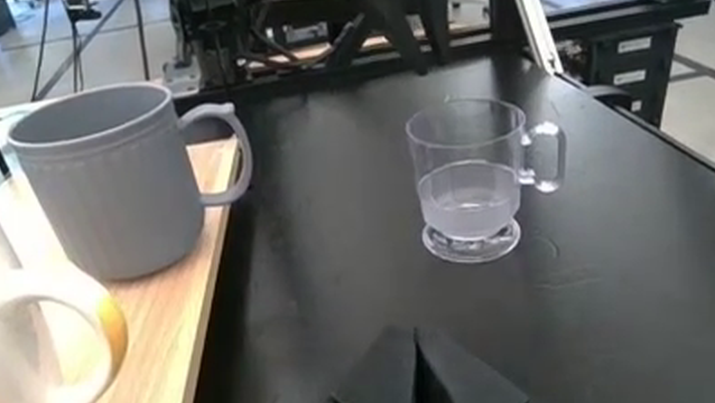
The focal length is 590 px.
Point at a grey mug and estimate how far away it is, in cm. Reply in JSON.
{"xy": [100, 147], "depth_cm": 28.9}
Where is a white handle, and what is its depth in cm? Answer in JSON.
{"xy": [24, 286], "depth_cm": 19.6}
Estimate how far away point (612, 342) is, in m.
0.307
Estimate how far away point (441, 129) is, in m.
0.377
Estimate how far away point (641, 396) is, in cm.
27.6
